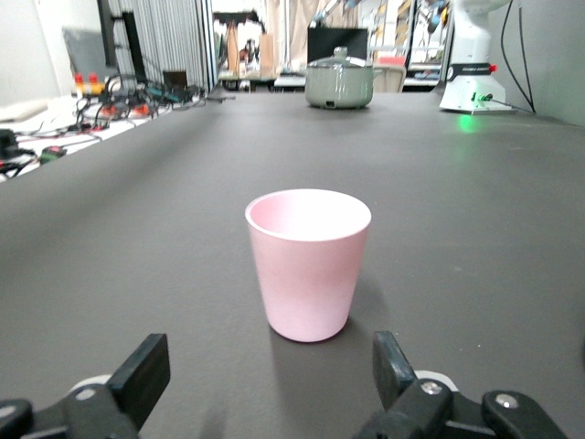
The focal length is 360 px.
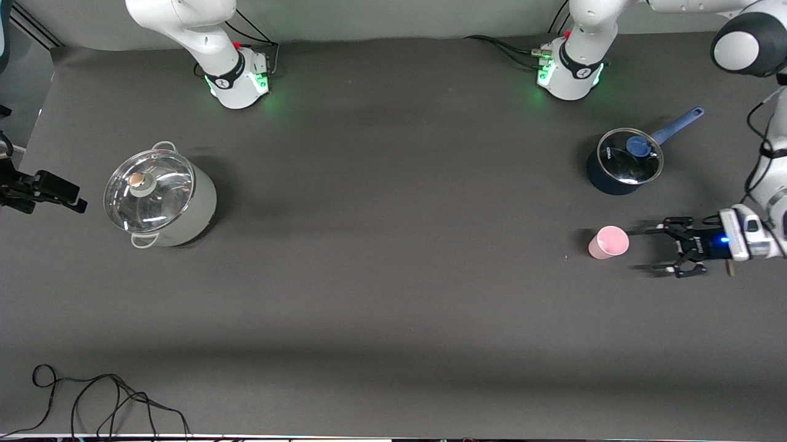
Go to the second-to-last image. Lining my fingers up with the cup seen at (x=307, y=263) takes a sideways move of 17 mm right.
